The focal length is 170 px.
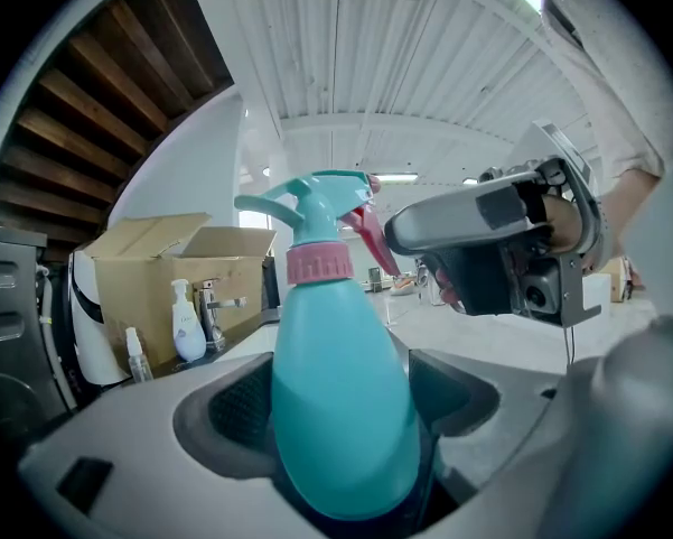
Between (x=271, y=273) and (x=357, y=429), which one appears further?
(x=271, y=273)

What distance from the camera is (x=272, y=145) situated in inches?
66.67

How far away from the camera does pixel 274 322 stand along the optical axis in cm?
61.2

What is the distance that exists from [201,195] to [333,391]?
145.0cm

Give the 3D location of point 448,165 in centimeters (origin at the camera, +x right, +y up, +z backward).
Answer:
(220.5, 207.9, -267.6)

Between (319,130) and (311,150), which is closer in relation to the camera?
(319,130)

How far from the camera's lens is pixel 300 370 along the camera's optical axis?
78 mm

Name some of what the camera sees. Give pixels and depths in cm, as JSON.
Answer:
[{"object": "teal spray bottle", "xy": [343, 403], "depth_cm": 6.9}, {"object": "pink collar", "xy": [317, 262], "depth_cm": 9.5}]

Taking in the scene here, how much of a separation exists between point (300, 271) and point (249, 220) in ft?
13.979

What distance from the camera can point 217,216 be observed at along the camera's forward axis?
981 mm

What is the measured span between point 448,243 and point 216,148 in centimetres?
163.0

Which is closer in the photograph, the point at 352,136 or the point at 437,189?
the point at 352,136

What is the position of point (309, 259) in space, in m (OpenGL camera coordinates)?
(-0.015, 0.006, -0.095)

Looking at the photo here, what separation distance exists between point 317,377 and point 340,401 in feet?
0.055

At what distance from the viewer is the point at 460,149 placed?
216.2cm

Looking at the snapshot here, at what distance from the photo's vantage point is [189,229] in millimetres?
389

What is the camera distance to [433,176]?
314.5 cm

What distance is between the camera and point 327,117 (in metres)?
1.599
